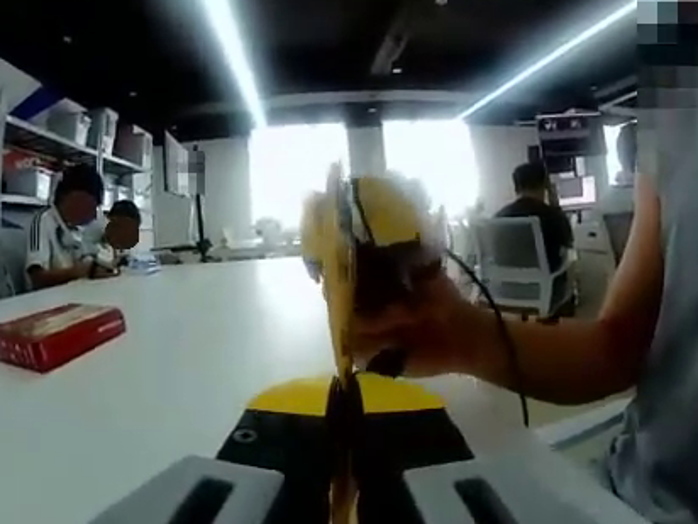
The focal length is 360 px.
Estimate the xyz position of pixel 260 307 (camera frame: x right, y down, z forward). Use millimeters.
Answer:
(-201, 107, 796)

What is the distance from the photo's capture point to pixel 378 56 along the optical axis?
11.423 feet

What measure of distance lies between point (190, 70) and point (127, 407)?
409.2cm

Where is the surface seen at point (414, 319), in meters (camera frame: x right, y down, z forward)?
(0.049, 0.045, 0.271)

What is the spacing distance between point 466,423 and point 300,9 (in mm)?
3294

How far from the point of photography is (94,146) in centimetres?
286.9

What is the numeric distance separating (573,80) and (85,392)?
5.295 metres

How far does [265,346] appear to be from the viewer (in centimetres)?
51.8

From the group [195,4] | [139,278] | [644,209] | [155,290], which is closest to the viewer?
[644,209]

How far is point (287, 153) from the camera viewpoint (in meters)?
4.866

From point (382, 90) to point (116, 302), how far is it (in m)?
4.213

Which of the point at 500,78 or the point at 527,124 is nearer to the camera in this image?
the point at 500,78

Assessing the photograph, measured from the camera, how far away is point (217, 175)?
4.804 m

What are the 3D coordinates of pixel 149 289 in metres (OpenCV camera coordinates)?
(-0.684, 0.113, 1.103)

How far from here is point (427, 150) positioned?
491.3 centimetres

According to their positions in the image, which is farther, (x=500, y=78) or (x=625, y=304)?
(x=500, y=78)

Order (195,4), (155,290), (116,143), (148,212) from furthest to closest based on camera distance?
(148,212) → (116,143) → (195,4) → (155,290)

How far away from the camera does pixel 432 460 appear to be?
7.0cm

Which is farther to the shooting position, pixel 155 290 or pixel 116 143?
pixel 116 143

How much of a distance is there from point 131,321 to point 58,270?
97.1 cm

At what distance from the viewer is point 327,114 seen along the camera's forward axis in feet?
15.947

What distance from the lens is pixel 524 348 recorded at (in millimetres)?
277

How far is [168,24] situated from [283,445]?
3.512 metres
